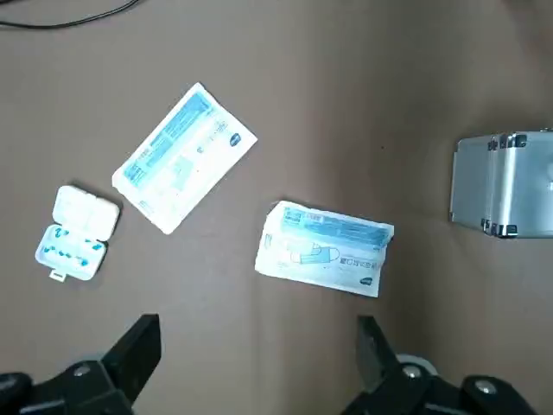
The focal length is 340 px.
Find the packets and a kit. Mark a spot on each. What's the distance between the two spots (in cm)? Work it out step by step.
Packets: at (324, 249), depth ≈ 63.3 cm
Kit: at (505, 183), depth ≈ 49.0 cm
Difference across the image ≈ 27.3 cm
Depth difference = 63.3 - 49.0 = 14.3 cm
Straight-line distance = √(difference across the image² + depth difference²) = √(27.3² + 14.3²) = 30.8 cm
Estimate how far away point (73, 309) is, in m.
0.645
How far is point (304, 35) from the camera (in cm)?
59.7
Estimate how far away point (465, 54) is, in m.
0.610
